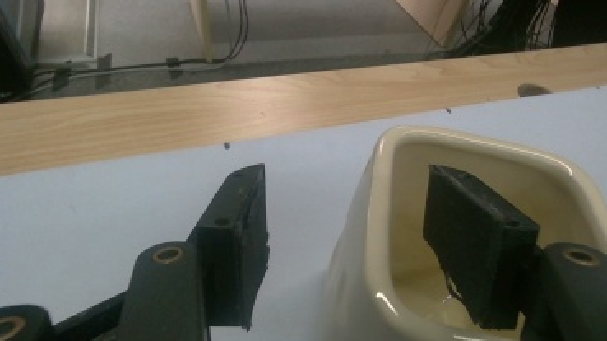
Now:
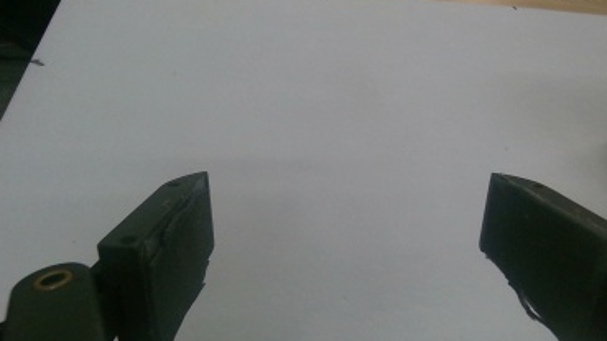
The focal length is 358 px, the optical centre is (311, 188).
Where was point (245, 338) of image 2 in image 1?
out of view
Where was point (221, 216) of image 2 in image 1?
out of view
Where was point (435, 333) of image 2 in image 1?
out of view
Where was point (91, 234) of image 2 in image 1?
out of view
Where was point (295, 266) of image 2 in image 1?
out of view
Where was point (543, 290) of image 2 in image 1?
on the gripper
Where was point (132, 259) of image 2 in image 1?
on the gripper
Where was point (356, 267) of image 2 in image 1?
out of view
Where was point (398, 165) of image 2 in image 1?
out of view
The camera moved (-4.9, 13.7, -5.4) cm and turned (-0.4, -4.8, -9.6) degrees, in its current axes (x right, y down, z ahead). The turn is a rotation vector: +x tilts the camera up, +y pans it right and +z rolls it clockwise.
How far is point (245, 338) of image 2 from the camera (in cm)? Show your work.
In image 1: out of view, so can't triangulate
Depth ≈ 13.9 cm
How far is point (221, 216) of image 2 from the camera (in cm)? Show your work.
In image 1: out of view, so can't triangulate
Depth ≈ 17.1 cm
